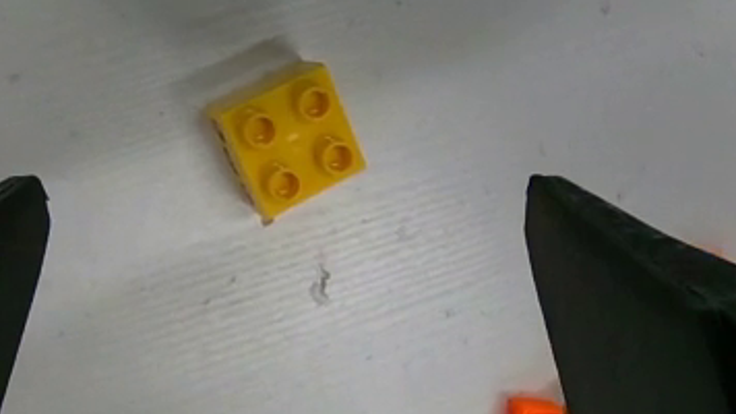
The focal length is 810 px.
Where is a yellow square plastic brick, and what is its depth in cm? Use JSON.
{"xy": [286, 131], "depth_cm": 21.1}
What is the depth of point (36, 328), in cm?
21.3
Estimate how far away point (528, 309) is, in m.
0.265
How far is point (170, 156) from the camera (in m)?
0.221
